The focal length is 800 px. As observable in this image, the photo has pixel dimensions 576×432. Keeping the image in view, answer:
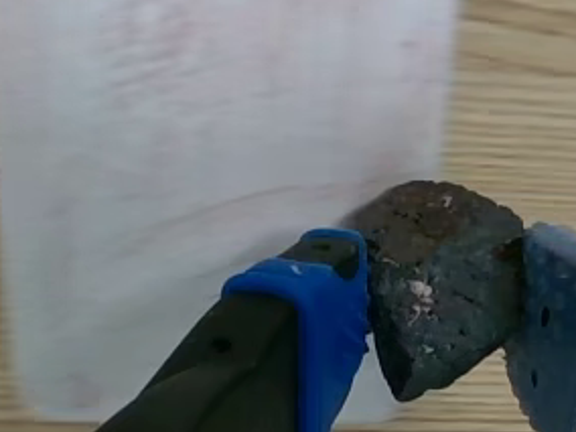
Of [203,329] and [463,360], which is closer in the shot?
[203,329]

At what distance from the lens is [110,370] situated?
0.12 meters

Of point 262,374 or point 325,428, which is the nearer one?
point 262,374

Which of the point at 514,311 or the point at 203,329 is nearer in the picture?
the point at 203,329

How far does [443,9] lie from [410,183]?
0.083ft

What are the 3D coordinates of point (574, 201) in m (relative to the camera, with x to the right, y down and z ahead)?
(0.047, -0.002, 0.128)

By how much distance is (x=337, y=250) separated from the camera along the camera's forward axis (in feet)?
0.39

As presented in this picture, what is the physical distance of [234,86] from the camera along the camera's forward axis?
0.346 ft

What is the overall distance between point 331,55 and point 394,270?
36mm

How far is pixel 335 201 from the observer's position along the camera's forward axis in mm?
112

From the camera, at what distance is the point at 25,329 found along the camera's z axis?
0.388 feet

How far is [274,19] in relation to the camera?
10.3 centimetres

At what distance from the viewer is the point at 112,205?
0.365 ft

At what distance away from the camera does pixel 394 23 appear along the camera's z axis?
0.10 meters

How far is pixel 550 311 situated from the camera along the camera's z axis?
0.392 ft

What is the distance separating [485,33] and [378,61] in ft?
0.07

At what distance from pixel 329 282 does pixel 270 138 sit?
2.2 centimetres

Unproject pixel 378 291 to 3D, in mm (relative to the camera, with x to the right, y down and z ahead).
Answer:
(15, 12, 126)

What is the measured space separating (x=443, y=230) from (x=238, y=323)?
38mm

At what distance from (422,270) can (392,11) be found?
4.0 centimetres

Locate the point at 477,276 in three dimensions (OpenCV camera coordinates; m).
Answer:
(0.030, 0.010, 0.124)
